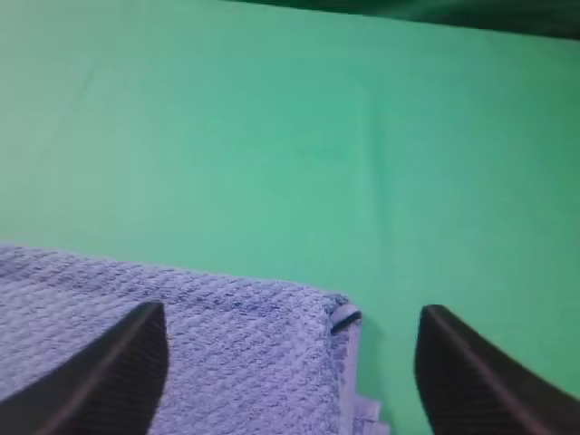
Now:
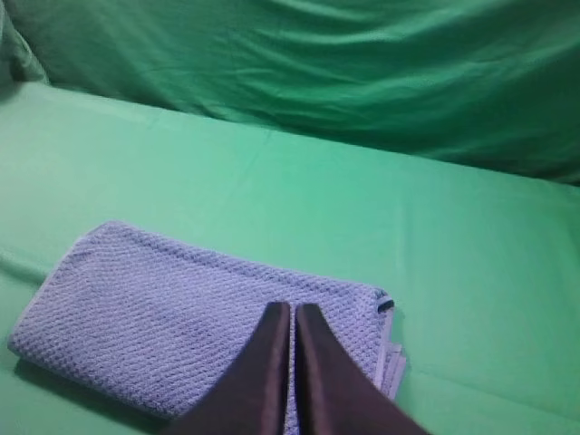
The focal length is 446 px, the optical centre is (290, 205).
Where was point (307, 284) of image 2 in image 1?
[199, 297]
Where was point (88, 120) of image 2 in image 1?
out of view
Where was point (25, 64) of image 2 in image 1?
out of view
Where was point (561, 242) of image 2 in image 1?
out of view
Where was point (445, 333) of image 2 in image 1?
hidden
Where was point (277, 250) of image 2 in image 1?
[151, 223]
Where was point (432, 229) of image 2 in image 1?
[418, 155]
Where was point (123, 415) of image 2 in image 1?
out of view
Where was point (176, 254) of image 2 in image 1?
out of view
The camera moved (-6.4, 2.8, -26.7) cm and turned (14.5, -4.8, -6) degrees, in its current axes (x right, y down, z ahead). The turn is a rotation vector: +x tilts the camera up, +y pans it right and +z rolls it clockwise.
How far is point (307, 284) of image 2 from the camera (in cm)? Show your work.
Same point in image 1: (199, 297)
Lens distortion: small
Without the rotation = (199, 297) rotated by (-14.5, 4.8, 6) degrees = (215, 412)
Disparity in y = 412 - 284 = 128 px
Pixels from centre = 412 - 205 = 207 px
Depth = (focal length · move down - pixels from centre · move ahead) / disparity = (446 · 2.8 - 207 · (-26.7)) / 128 = (1248.8 - (-5526.9)) / 128 = 6775.7 / 128 = 52.9 cm
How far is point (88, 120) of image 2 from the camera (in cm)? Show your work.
Same point in image 1: out of view, so can't triangulate
Depth by eye ≈ 83.9 cm
